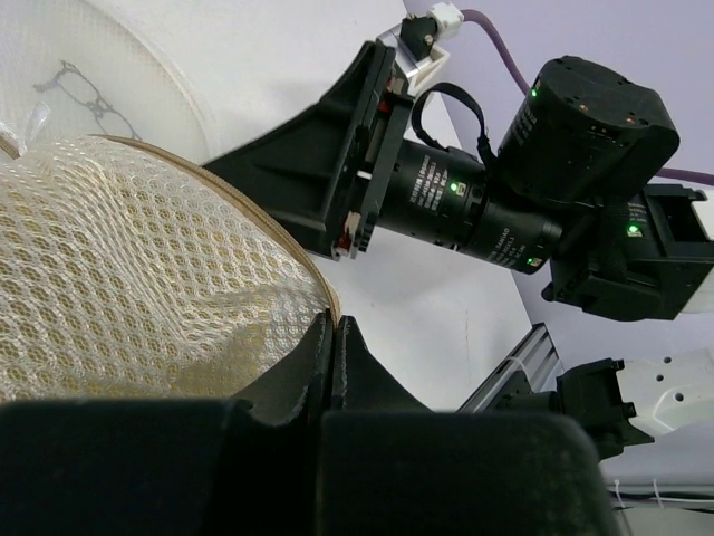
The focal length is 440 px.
| sideways alignment to the bag near column 150, row 284 (millimeters) | left by 59 |
| measured depth of the bag near column 150, row 284 (millimeters) | 137 |
